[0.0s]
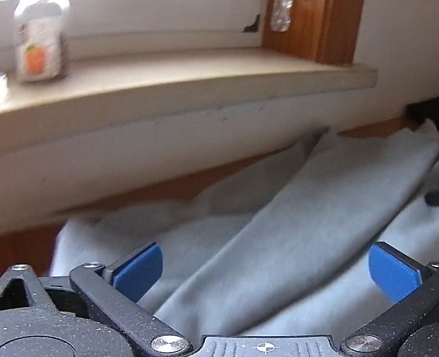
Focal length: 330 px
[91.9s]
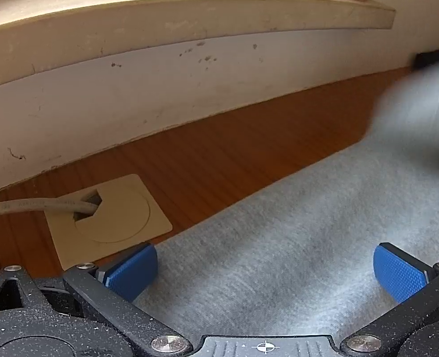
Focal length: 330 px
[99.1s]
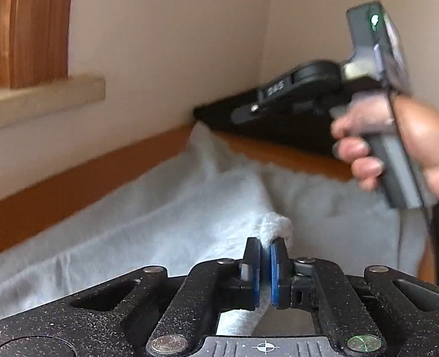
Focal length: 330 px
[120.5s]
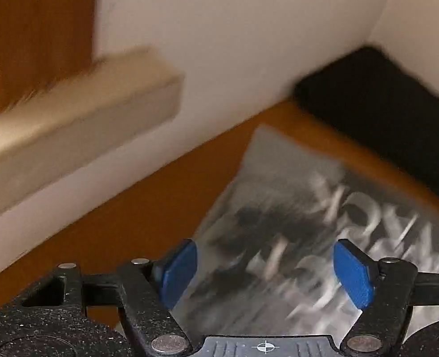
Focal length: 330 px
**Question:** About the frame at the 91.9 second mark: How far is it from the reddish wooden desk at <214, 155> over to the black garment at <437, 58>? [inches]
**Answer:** Straight line: 22.5 inches.

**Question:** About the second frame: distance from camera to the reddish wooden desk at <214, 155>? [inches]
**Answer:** About 9.5 inches.

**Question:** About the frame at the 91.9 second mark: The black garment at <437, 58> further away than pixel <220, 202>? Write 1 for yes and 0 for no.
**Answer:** 1

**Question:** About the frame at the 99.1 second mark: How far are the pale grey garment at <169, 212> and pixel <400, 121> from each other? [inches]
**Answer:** ~8.4 inches

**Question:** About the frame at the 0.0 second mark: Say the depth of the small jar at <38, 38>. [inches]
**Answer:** Somewhere near 8.6 inches.

